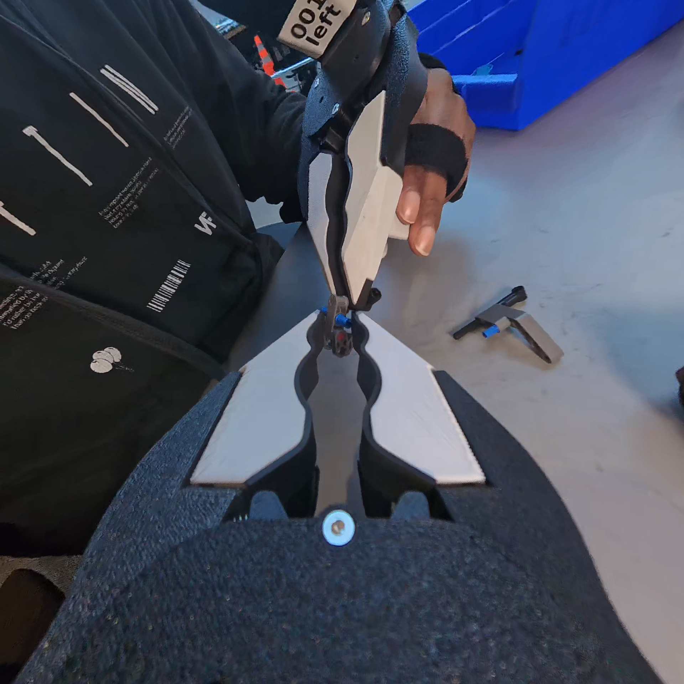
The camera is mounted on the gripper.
Could you estimate how far the spot at [580, 124] is from the camera? Round it. Don't use digits.
Twenty-seven centimetres
Estimate the distance from the camera to the spot at [636, 240]. Round it. Don't use digits.
Nineteen centimetres
Is it the case that the spot at [242, 296] is closer to the camera than the spot at [522, 291]? Return a boolean.
False
Please compute the straight-line distance between the spot at [267, 165] and the spot at [470, 362]. Round it. Don't use digits.
Thirty-one centimetres
